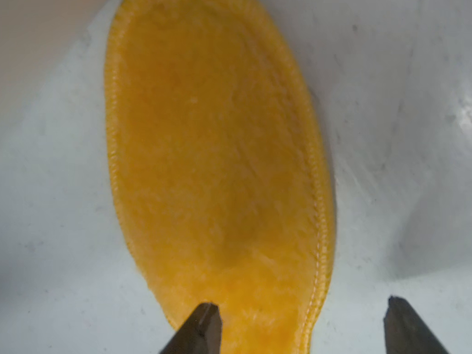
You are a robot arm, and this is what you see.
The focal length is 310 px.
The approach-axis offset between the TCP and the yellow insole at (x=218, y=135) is 1.7 cm.
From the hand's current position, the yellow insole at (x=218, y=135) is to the left.
